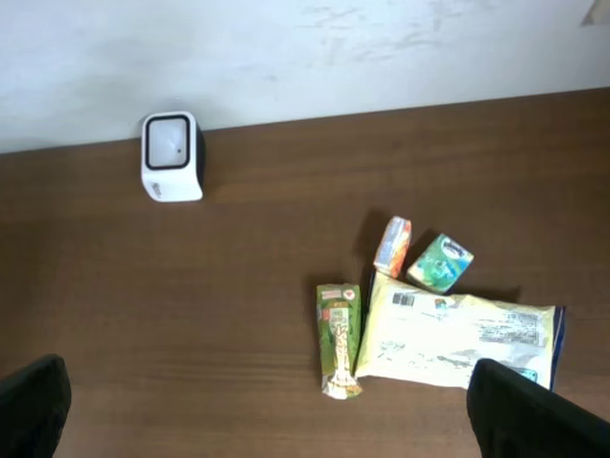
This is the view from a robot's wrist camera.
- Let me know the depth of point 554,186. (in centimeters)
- About 62.8 centimeters
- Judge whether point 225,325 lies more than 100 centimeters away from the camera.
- No
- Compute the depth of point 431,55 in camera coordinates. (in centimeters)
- About 60.7 centimeters
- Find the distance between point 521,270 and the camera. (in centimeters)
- About 58.0 centimeters
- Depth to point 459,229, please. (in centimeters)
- About 61.1 centimeters
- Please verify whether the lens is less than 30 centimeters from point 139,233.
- No
